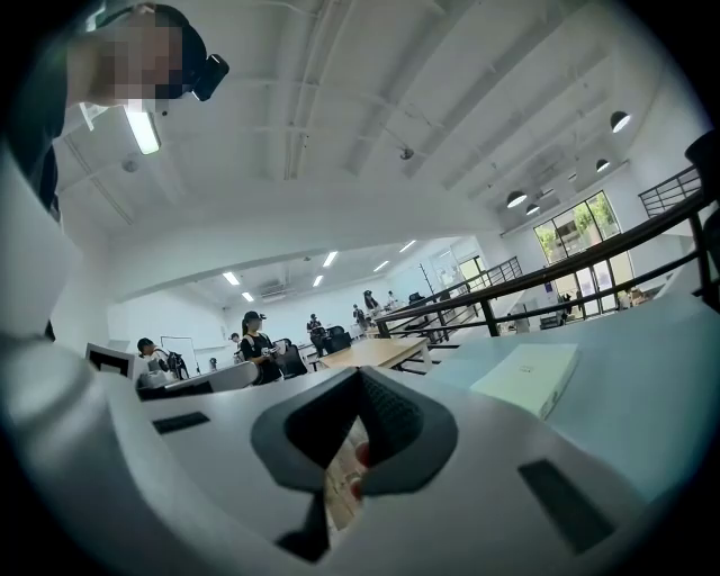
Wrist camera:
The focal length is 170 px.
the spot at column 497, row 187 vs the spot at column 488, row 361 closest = The spot at column 488, row 361.
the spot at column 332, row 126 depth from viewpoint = 188 cm.
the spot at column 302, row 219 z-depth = 224 cm.
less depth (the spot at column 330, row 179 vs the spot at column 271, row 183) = The spot at column 271, row 183.
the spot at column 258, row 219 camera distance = 198 cm.
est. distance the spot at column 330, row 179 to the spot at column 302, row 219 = 107 cm.
